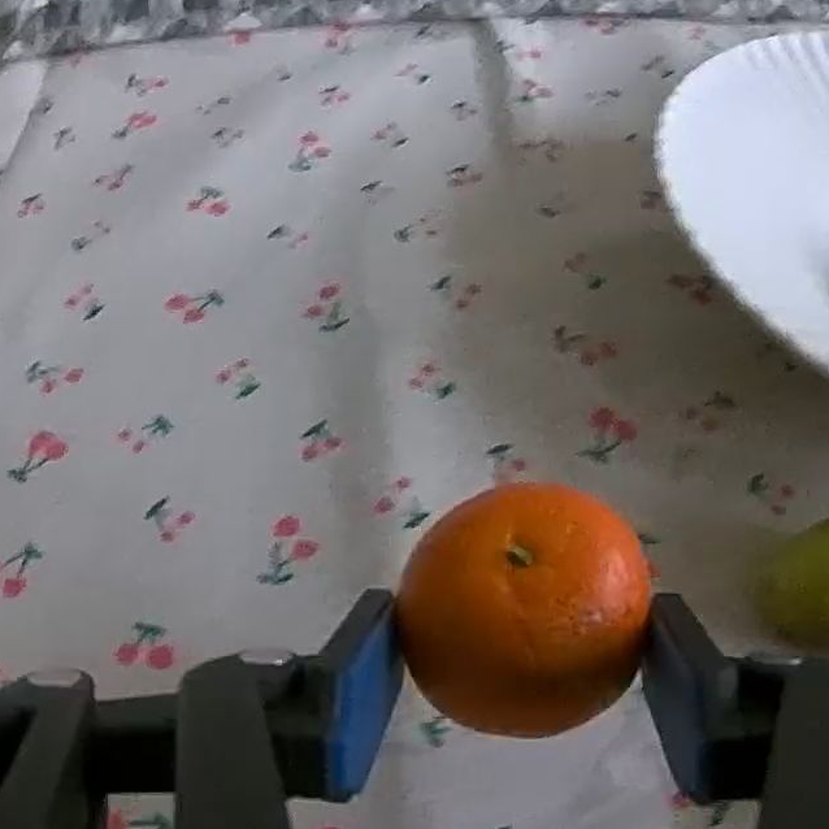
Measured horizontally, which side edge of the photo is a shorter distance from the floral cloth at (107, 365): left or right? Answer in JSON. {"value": "left"}
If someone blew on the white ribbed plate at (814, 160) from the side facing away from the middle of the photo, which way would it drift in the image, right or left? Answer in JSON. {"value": "left"}
